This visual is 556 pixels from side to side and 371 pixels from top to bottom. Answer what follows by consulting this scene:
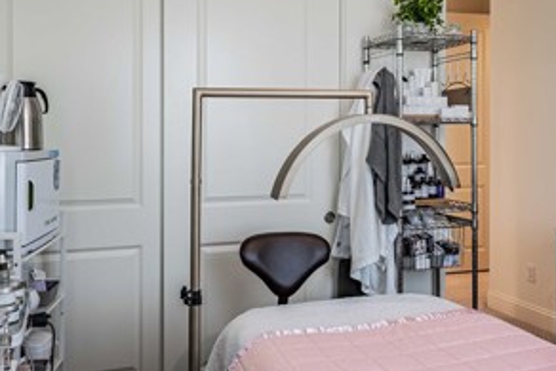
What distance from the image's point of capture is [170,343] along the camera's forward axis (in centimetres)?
297

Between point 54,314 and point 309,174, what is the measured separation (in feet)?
4.71

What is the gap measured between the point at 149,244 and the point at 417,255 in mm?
1349

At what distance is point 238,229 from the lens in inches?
121

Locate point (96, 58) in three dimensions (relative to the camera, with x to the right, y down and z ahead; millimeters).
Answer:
(-858, -608, 2751)

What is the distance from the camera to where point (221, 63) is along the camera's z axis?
2957 millimetres

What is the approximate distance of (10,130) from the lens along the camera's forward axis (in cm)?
205

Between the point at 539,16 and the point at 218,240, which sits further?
the point at 539,16

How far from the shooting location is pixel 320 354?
171 centimetres

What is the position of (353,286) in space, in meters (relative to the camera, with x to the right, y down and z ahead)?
(0.41, 0.54, 3.24)

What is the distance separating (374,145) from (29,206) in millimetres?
1587

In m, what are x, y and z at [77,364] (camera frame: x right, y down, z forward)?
(-0.94, 0.82, 2.84)

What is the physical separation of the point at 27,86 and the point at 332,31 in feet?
5.39

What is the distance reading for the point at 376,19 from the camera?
3.21 m

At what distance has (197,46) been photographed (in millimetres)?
2894

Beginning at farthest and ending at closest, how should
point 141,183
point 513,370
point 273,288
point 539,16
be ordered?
1. point 539,16
2. point 141,183
3. point 273,288
4. point 513,370

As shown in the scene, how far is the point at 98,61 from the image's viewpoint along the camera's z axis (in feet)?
9.04

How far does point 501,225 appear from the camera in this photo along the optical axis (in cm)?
445

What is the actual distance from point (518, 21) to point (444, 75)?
3.43 feet

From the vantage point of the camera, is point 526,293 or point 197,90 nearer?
point 197,90

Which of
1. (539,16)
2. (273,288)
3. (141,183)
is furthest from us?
(539,16)

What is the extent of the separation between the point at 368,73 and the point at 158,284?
1.50m

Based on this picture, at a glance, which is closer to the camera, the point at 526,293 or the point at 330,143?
the point at 330,143
